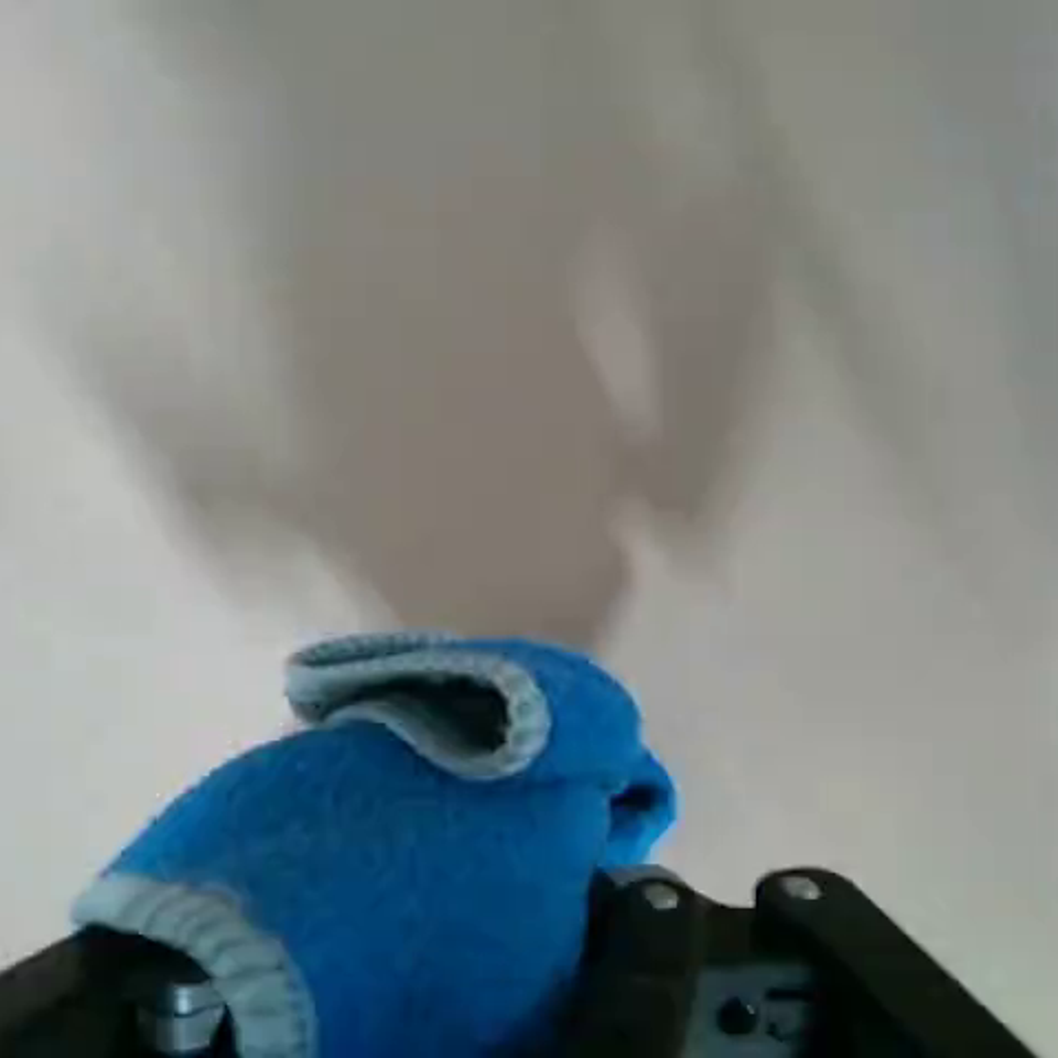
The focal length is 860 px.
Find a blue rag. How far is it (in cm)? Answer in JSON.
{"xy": [373, 880], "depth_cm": 9.3}
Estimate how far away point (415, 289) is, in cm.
15.6
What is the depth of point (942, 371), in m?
0.17
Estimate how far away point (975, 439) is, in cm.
17.1
